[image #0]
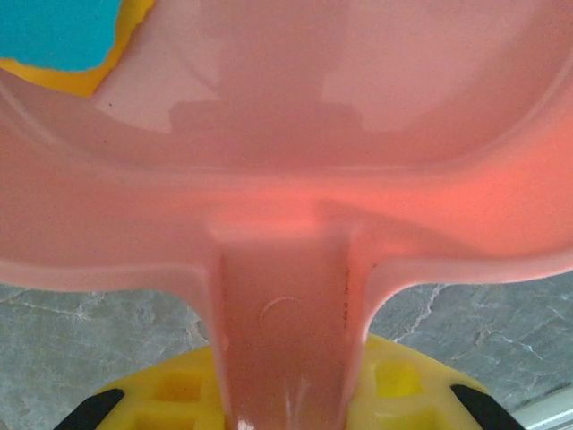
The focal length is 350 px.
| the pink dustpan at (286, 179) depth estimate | 7.3cm |
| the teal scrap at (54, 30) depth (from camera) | 6.1cm |
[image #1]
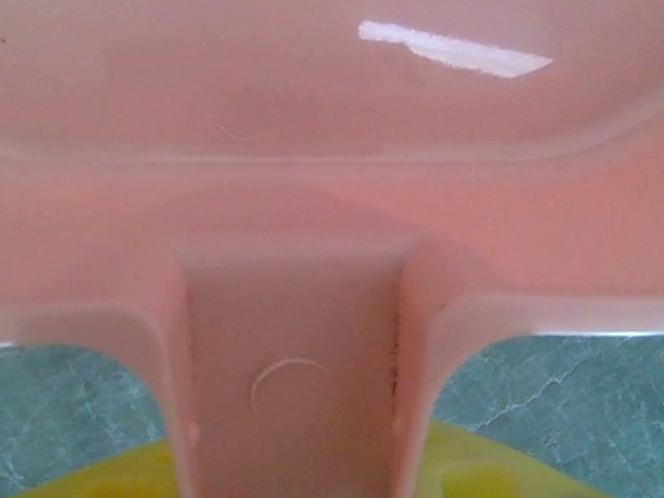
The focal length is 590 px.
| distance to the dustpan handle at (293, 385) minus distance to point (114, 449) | -22.9cm |
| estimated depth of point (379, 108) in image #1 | 7.7cm |
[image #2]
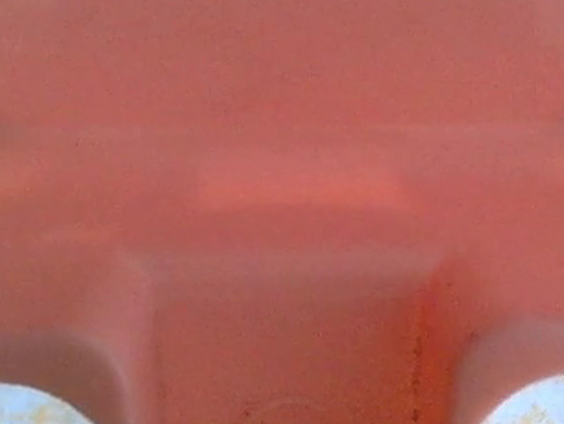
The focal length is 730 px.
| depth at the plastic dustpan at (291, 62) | 7.6cm |
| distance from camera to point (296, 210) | 6.6cm |
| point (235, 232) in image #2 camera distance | 6.3cm |
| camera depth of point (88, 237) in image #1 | 5.9cm |
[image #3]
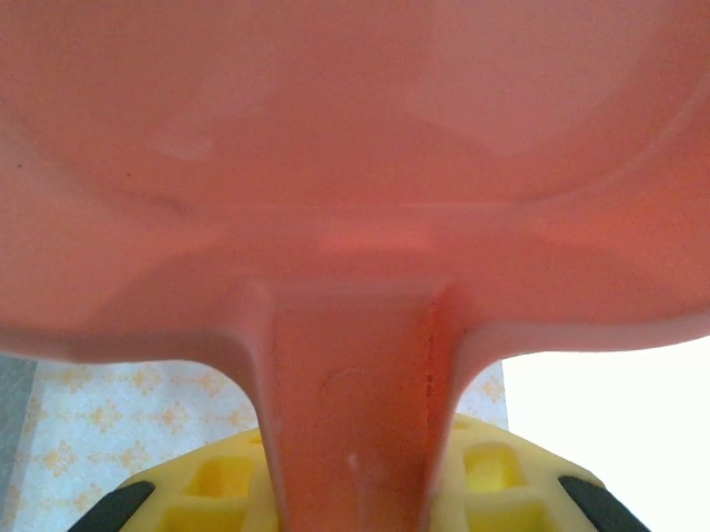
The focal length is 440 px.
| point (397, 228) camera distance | 7.1cm |
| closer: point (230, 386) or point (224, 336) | point (224, 336) |
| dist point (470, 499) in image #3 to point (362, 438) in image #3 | 1.7cm |
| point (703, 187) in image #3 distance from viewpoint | 6.6cm |
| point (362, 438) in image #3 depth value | 6.4cm |
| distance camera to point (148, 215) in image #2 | 6.5cm |
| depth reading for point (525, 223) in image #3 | 7.4cm |
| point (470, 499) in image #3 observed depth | 6.1cm |
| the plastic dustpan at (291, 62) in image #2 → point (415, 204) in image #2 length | 2.1cm |
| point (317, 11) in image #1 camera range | 7.3cm |
